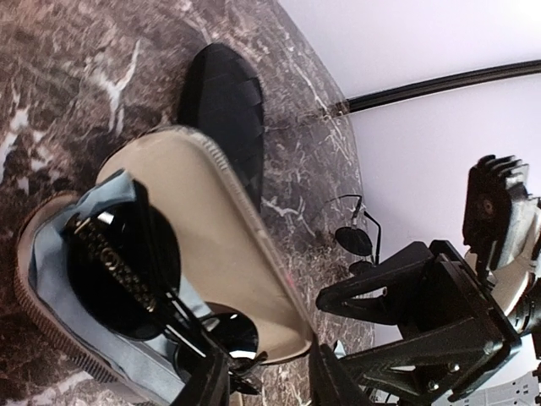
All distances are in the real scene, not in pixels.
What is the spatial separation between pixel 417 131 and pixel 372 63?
8.92 inches

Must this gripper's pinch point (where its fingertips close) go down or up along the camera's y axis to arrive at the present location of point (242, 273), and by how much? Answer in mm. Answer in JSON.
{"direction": "up", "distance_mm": 19}

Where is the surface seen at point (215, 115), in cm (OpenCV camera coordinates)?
(-2.9, -5.3, 16.7)

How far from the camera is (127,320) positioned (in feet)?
0.35

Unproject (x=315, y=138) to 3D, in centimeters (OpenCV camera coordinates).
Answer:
(7.9, -9.9, 42.5)

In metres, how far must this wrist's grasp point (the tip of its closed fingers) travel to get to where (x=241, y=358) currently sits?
0.06

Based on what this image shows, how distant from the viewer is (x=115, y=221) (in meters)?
0.10

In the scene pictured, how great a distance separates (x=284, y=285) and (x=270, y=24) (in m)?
0.37

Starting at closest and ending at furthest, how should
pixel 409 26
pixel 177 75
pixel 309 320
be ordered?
1. pixel 309 320
2. pixel 177 75
3. pixel 409 26

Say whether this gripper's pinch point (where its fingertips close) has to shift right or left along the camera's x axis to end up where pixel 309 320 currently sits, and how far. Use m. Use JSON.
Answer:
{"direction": "right", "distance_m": 0.024}

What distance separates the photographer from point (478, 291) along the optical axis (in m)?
0.14

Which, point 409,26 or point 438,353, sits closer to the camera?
point 438,353

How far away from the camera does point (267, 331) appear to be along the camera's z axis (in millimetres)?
167

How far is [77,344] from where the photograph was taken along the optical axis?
0.07m

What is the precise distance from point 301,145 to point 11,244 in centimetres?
33.3

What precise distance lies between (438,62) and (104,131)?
30.79 inches

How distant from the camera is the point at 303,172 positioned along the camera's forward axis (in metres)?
0.36

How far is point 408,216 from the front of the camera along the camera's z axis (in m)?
0.68

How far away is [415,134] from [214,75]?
0.70 meters

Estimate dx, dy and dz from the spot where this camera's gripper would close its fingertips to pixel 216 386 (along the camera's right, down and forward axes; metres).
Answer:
(-0.016, -0.002, -0.021)

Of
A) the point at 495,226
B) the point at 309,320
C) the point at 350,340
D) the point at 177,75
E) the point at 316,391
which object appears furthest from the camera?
the point at 350,340

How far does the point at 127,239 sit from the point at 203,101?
98 mm

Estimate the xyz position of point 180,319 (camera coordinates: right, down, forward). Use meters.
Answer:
(-0.035, 0.049, 0.114)

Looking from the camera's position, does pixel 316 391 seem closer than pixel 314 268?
Yes

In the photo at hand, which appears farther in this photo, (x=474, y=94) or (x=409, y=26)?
(x=474, y=94)

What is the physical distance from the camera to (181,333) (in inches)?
4.51

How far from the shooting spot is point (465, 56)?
0.56m
